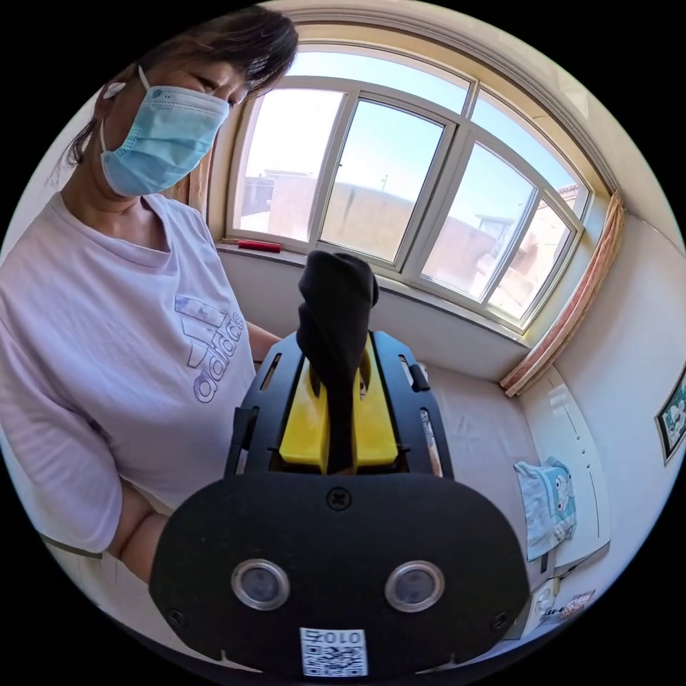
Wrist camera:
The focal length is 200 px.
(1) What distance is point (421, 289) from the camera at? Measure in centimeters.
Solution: 150.1 cm
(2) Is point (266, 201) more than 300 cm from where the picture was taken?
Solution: nope
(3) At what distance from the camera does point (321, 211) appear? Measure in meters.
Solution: 1.206 m
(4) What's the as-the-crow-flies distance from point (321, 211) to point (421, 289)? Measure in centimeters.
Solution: 97.0 cm
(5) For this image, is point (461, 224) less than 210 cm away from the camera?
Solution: yep
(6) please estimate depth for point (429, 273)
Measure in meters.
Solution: 1.469 m
